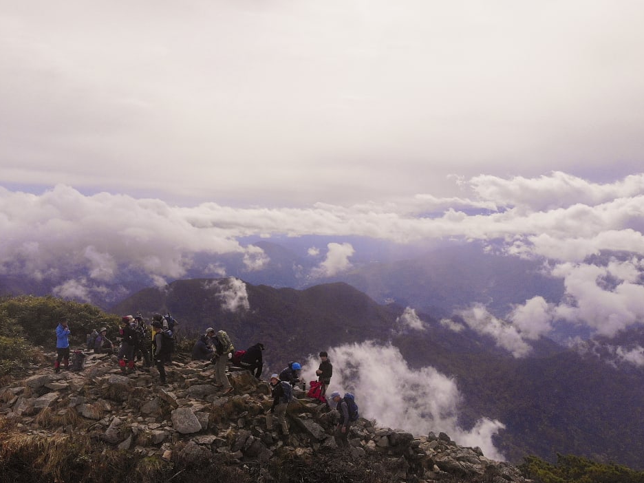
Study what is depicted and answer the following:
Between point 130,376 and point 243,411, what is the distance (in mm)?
5586

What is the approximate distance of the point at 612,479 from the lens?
1342 centimetres

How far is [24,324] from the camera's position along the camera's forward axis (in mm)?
19178

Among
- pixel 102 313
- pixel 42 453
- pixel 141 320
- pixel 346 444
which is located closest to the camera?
pixel 42 453

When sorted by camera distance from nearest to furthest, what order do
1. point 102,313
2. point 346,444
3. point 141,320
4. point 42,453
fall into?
point 42,453 → point 346,444 → point 141,320 → point 102,313

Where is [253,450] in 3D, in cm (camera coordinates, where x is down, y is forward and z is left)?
(723, 1221, 242)

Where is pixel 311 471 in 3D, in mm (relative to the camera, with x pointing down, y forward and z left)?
(7318, 11412, 436)

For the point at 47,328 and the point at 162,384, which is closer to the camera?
the point at 162,384

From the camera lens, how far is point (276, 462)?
11871mm

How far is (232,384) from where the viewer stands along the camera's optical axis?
50.0 feet

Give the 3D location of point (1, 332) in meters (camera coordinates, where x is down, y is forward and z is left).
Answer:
(4.77, 16.90, 16.14)

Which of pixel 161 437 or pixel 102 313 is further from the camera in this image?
pixel 102 313

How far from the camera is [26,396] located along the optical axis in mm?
12990

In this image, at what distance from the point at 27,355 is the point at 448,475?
18578 millimetres

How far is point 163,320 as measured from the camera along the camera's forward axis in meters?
16.0

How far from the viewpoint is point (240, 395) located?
14.4 m

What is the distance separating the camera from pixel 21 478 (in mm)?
9927

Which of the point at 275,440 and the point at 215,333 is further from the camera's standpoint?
the point at 215,333

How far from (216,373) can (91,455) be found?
5.38 m

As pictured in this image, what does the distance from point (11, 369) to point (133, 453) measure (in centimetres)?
851

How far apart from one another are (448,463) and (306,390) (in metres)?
6.62

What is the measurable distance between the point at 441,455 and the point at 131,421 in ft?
39.8

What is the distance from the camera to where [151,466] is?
1060cm
